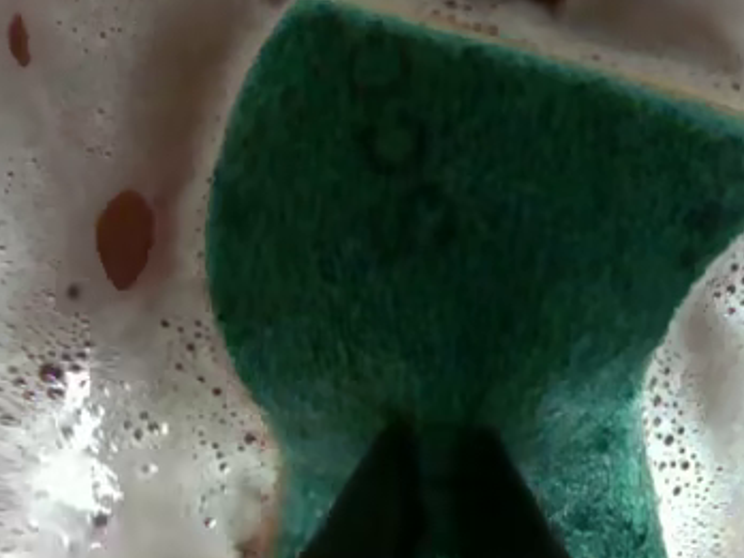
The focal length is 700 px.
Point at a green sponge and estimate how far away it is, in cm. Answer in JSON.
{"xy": [482, 206], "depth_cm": 9.0}
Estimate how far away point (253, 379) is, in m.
0.098
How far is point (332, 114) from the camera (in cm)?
9.2
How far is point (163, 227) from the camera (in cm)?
9.7
